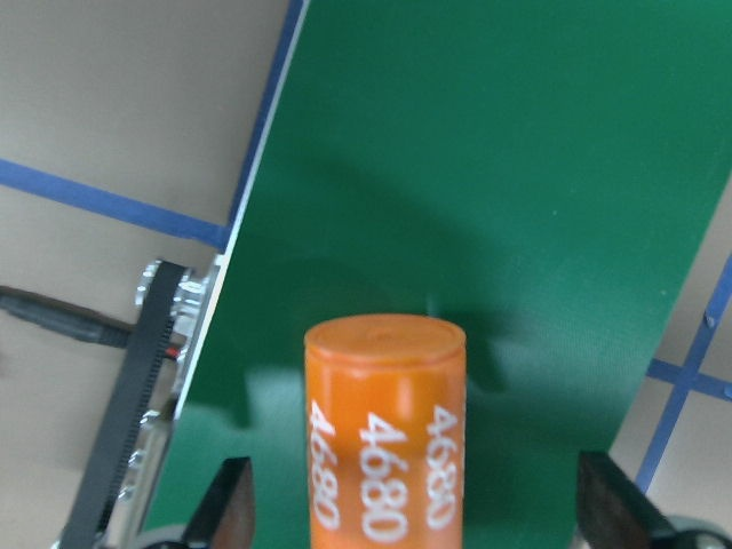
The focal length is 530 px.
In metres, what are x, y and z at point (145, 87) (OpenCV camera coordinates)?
(-0.091, -0.077, 0.217)

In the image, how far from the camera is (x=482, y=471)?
186 millimetres

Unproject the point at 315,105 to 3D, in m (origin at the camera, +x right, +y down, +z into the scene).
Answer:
(-0.016, -0.051, 0.157)

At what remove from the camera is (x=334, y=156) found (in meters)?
0.160

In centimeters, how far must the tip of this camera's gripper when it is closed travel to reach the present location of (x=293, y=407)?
4.2

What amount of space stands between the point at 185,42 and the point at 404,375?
0.168 metres

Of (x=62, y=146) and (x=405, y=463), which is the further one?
(x=62, y=146)

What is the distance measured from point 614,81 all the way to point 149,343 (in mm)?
178

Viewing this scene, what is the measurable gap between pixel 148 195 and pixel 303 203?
0.318 feet

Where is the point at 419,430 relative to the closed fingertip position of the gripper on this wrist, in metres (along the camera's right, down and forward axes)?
(0.000, -0.018, -0.025)

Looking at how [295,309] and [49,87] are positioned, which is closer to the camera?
[295,309]

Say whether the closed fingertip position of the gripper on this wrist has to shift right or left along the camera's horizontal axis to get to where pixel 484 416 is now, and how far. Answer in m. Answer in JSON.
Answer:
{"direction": "right", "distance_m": 0.027}

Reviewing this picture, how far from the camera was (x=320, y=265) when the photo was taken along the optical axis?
166 millimetres

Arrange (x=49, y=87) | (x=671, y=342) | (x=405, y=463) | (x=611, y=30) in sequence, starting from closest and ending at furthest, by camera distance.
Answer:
1. (x=405, y=463)
2. (x=611, y=30)
3. (x=49, y=87)
4. (x=671, y=342)

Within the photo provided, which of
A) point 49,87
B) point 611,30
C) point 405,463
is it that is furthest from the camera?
point 49,87

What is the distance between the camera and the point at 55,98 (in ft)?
0.697

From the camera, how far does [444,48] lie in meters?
0.159

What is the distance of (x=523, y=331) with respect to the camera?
7.00 inches

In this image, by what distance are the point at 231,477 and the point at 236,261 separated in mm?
63

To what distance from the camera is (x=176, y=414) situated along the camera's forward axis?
0.170m

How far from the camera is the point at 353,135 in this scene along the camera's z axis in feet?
0.525

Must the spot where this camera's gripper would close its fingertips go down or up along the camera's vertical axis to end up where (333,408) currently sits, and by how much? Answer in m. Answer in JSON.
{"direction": "up", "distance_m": 0.023}

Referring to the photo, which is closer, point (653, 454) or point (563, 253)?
point (563, 253)

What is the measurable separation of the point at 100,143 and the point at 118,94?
0.070ft

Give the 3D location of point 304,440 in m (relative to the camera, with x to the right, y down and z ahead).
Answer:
(-0.021, 0.054, 0.176)

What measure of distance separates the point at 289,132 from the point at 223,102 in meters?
0.080

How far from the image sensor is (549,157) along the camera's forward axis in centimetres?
16.9
